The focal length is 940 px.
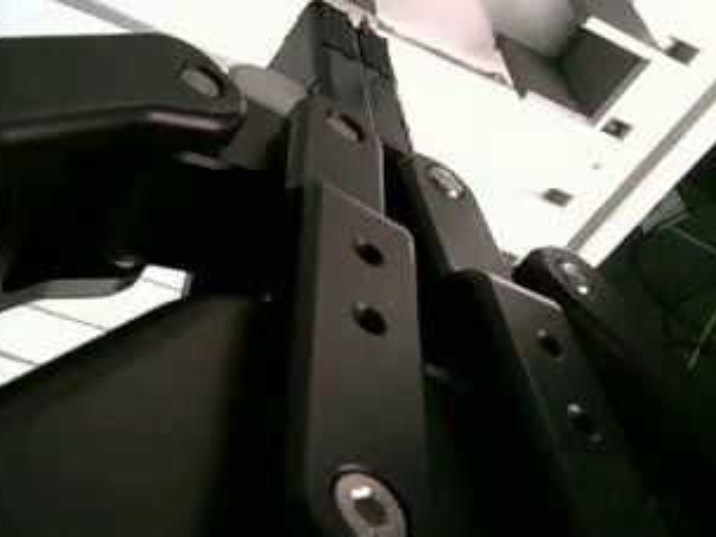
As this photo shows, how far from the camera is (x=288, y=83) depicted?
0.15m

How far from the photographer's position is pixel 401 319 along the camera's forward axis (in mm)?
95

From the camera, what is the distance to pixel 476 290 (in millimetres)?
112

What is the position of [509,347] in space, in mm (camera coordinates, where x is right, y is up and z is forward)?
(16, -8, 103)

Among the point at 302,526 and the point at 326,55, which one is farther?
the point at 326,55

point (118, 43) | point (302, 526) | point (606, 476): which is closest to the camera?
point (302, 526)

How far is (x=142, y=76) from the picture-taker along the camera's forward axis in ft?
0.36

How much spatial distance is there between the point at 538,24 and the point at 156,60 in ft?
0.87

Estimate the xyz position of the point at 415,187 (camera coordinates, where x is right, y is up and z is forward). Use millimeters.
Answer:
(8, 11, 132)

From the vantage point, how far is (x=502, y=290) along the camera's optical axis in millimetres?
113

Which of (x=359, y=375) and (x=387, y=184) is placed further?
(x=387, y=184)

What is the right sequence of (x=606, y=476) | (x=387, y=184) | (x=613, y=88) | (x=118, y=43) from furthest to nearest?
1. (x=613, y=88)
2. (x=387, y=184)
3. (x=118, y=43)
4. (x=606, y=476)

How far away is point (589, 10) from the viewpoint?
31.4 cm

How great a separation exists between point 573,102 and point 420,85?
0.06 m

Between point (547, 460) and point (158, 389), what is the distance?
3.7 centimetres

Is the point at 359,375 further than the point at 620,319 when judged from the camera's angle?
No

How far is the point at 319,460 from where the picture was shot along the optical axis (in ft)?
0.24

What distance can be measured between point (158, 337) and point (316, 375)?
0.01 m

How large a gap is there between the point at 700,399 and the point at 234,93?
0.235ft

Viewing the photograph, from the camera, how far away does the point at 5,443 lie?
0.218 feet

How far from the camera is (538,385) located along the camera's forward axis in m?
0.10

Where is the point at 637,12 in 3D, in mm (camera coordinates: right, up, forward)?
(99, 92, 343)

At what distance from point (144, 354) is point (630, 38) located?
27.3 centimetres
